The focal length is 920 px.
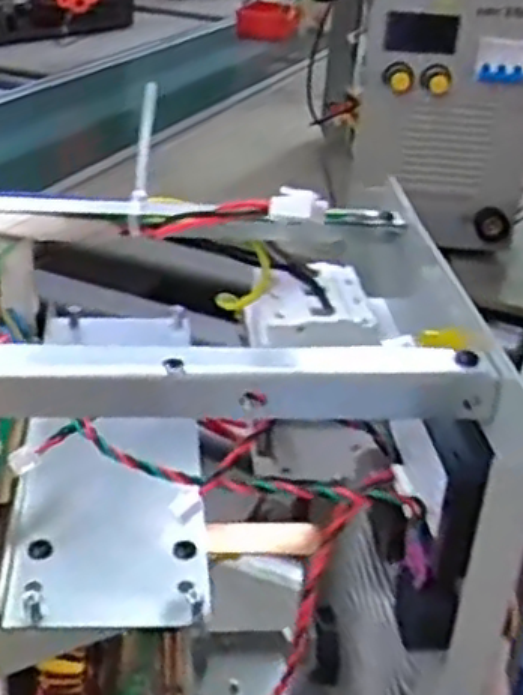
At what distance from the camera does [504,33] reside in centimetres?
100.9

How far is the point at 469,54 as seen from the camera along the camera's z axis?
1.00m

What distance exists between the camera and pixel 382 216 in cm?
37.9

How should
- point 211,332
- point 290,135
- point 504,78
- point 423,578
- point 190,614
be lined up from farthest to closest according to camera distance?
point 290,135 > point 504,78 > point 211,332 > point 423,578 > point 190,614

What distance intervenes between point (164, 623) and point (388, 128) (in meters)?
0.85

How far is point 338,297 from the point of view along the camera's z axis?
0.38 metres

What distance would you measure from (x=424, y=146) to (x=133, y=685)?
0.80 m

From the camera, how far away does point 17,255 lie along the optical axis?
1.209 feet

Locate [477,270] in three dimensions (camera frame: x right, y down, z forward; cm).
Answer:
(26.6, -9.5, 114.2)

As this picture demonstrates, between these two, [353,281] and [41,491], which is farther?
[353,281]

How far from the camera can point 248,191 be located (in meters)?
1.45

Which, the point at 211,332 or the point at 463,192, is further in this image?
the point at 463,192

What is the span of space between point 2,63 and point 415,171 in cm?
118.4

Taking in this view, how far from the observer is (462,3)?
0.99 m

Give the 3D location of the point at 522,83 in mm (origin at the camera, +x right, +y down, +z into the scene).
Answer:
(290, -294, 1015)

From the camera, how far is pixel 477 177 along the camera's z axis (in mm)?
1065

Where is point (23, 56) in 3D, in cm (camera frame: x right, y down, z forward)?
(-51.2, -62.6, 193.3)

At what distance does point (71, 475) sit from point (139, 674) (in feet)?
0.30

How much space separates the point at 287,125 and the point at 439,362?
1.33 m

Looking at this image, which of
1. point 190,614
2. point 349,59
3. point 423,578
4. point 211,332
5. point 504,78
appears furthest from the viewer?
point 349,59

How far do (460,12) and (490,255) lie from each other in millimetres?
295

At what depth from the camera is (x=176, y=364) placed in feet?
0.88

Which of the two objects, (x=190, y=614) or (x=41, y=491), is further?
(x=41, y=491)
